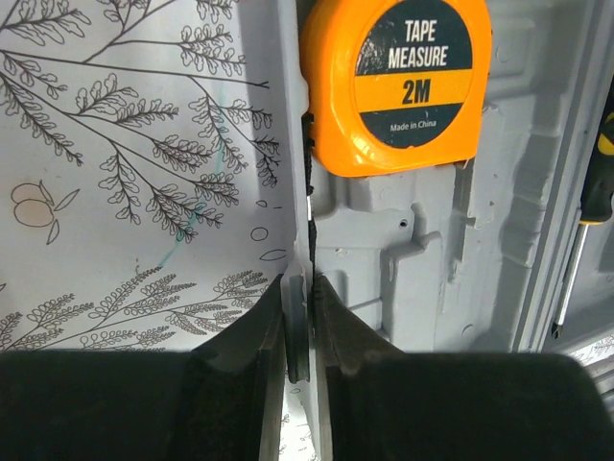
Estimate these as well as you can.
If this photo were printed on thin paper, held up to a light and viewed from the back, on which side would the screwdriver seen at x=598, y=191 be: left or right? left
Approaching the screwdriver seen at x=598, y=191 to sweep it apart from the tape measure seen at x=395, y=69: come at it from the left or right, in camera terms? left
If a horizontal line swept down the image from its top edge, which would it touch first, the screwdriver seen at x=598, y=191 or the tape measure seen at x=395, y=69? the tape measure
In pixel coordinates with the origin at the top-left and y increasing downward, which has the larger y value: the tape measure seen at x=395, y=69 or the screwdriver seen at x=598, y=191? the screwdriver
